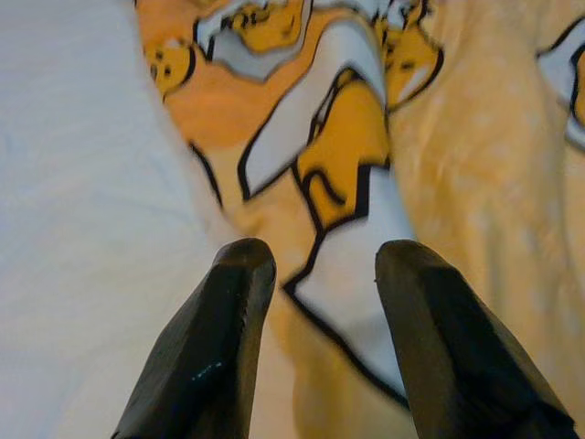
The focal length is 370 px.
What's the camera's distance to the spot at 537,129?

23.2 centimeters.

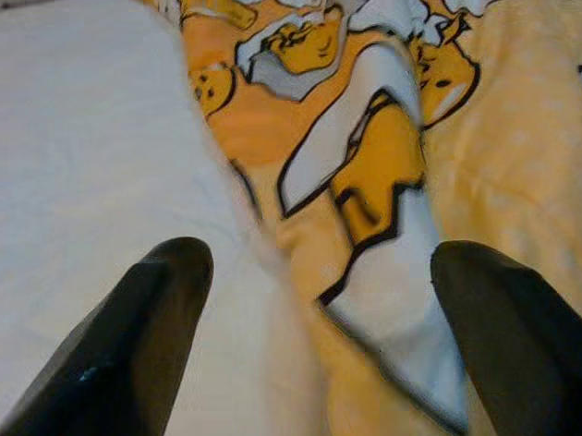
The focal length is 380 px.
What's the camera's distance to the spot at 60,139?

40.3 centimeters.

